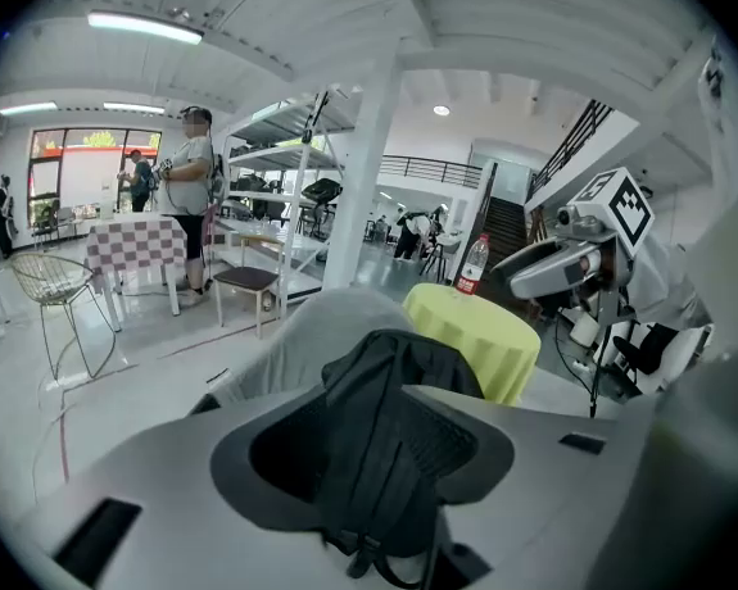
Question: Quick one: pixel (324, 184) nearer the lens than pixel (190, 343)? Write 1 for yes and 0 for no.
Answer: 0

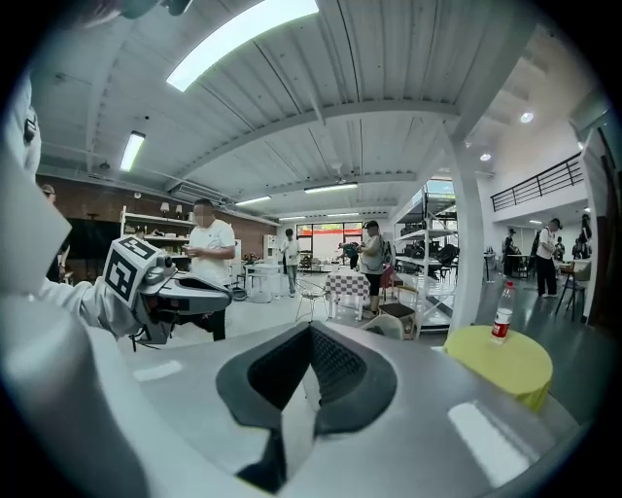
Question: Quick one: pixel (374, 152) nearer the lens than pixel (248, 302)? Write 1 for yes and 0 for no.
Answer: 1

